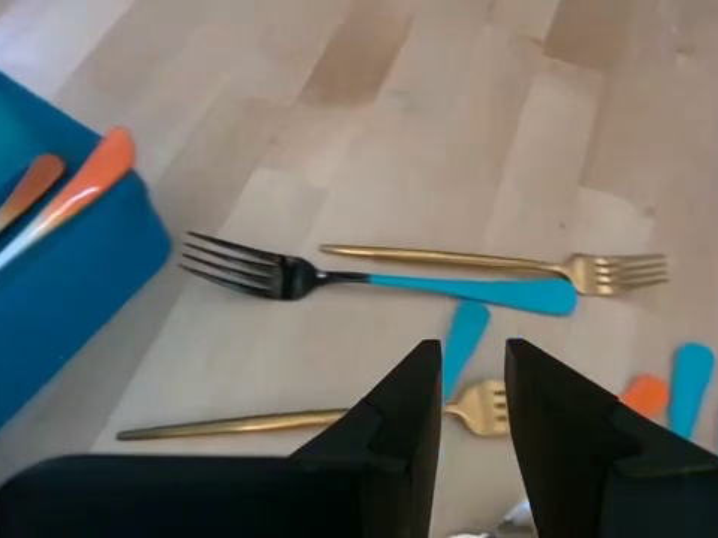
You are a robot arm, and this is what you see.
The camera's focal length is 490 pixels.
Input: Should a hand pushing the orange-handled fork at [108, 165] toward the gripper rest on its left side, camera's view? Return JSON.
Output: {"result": "yes"}
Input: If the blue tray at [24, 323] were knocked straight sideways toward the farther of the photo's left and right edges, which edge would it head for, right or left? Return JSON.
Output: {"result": "right"}
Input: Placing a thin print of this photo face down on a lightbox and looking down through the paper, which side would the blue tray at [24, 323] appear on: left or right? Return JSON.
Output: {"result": "right"}
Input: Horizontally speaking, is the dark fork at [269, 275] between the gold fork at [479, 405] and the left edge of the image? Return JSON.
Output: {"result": "yes"}
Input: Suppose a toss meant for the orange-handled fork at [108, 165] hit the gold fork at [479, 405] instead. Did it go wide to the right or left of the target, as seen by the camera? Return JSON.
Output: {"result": "right"}
